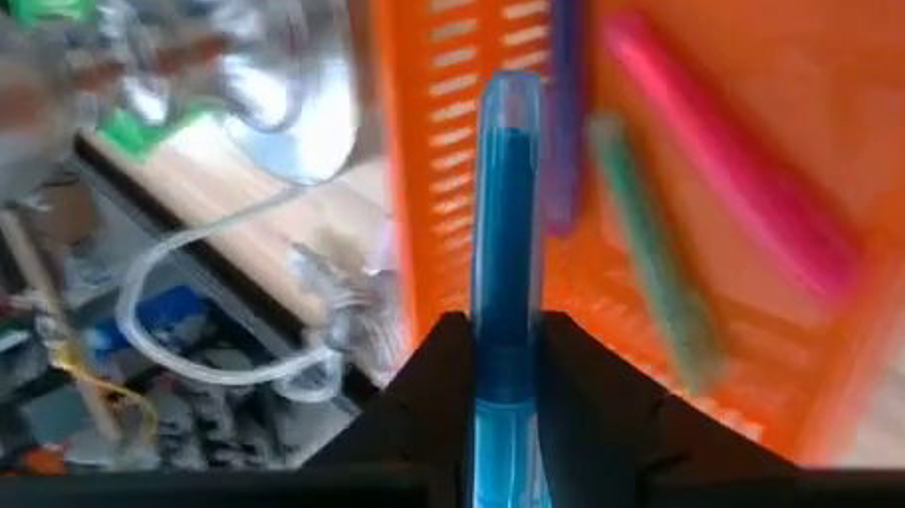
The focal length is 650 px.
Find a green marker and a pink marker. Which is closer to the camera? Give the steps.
Green marker: pixel (655, 251), depth ≈ 17.9 cm
Pink marker: pixel (735, 141), depth ≈ 15.0 cm
Depths: 15.0 < 17.9
Closer to the camera: pink marker
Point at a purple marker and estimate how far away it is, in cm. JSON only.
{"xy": [566, 72], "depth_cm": 17.3}
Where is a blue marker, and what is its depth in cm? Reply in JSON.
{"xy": [505, 270], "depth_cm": 9.2}
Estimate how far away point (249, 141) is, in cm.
26.6
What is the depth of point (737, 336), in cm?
18.0
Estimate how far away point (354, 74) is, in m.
0.201
